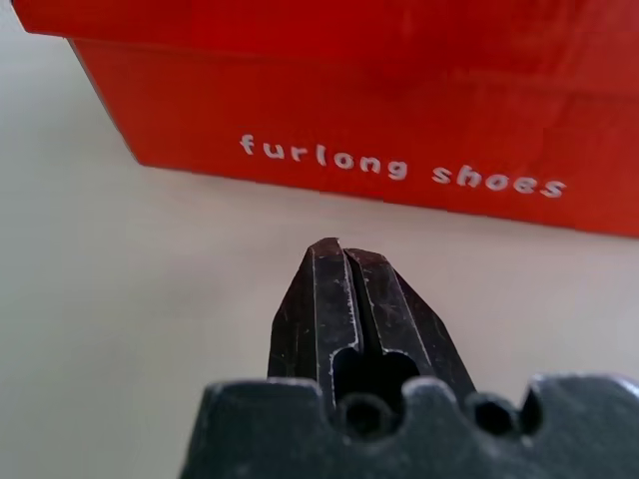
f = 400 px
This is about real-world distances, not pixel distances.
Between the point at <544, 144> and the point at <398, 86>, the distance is 4.5cm.
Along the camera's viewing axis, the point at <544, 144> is 11.0cm out.
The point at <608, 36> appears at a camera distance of 8.4cm.
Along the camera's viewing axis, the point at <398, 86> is 10.5cm out.
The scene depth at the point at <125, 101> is 13.5cm.
